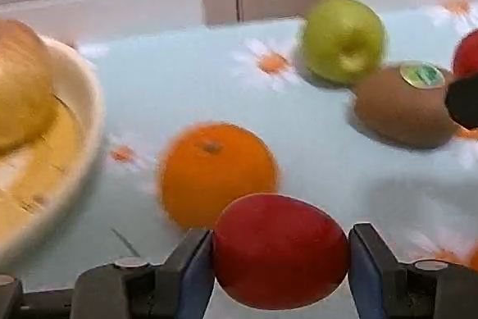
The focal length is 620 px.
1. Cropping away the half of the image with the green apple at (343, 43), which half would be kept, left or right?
Left
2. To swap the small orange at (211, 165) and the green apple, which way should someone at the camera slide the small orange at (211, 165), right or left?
Right
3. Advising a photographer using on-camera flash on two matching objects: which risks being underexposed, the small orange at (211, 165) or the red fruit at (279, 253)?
The small orange
